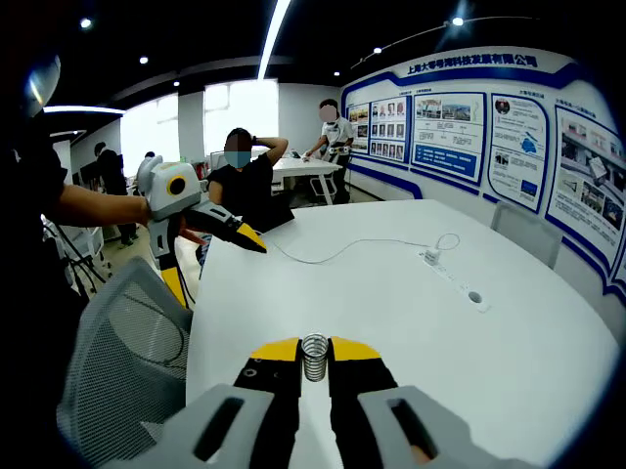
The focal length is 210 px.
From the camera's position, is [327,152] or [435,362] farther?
[327,152]

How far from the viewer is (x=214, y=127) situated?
3.573 meters

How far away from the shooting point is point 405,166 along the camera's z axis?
8.975ft

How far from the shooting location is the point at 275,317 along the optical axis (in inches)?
13.98

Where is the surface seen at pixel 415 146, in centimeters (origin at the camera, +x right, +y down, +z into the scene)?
(137.5, -133.8, 242.0)

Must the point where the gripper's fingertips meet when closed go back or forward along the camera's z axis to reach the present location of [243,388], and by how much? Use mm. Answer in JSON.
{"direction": "back", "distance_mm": 72}

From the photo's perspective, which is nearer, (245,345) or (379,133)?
(245,345)

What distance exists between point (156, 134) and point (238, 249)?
4845mm

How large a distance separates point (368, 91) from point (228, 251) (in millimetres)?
3952

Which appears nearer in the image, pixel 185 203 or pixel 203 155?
pixel 185 203

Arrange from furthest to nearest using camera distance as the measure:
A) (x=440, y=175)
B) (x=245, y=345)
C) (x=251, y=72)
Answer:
(x=251, y=72)
(x=440, y=175)
(x=245, y=345)

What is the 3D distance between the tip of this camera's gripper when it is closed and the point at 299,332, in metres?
0.221

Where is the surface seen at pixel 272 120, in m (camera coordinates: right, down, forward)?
(-0.965, -2.660, 3.894)

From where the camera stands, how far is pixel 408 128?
2.435 m

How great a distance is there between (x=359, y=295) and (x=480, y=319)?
0.280 m

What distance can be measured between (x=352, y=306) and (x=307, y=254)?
8.39 inches

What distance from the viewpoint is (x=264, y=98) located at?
361.6cm

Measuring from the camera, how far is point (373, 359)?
0.078 meters

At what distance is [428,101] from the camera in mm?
1904

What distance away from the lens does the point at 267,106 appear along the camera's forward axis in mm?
3724

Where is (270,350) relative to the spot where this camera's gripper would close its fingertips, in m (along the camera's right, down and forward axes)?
(-0.025, -0.011, -0.040)

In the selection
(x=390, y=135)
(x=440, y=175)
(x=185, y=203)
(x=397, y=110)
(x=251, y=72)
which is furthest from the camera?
(x=251, y=72)

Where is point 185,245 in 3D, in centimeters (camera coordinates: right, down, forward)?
(-158.6, 4.5, 214.1)

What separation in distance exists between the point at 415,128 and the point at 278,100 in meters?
3.038

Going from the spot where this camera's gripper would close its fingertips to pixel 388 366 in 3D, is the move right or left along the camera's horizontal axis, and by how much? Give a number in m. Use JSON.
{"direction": "right", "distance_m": 0.105}

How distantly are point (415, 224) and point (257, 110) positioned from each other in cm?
438.9

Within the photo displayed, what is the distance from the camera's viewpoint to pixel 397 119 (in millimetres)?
2588
